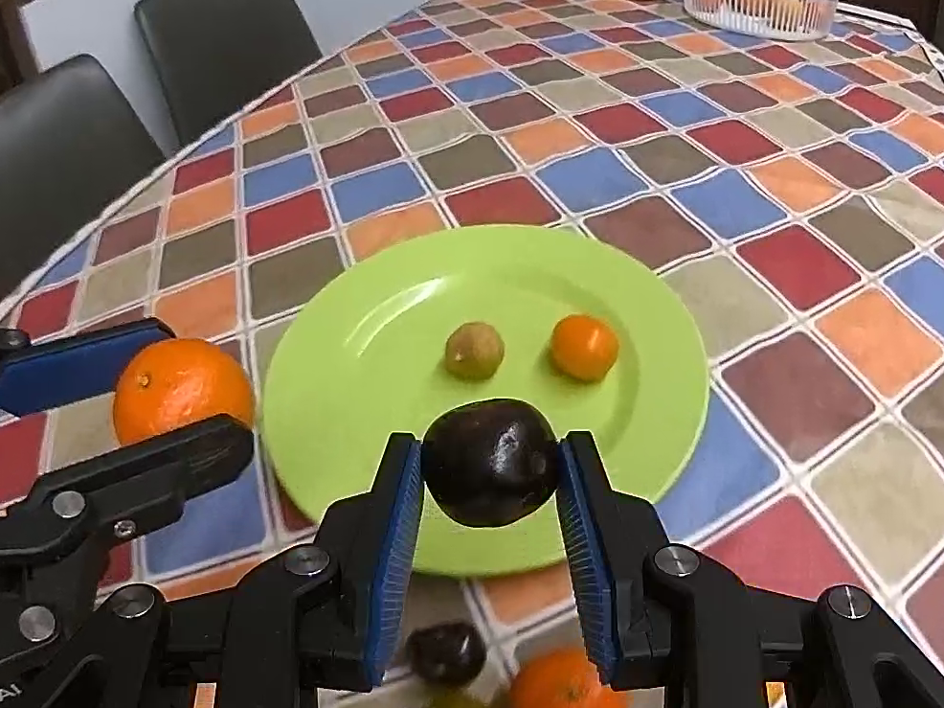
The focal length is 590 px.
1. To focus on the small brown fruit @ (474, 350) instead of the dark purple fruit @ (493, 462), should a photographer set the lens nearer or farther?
farther
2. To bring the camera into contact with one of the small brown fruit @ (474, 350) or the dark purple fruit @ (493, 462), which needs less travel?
the dark purple fruit
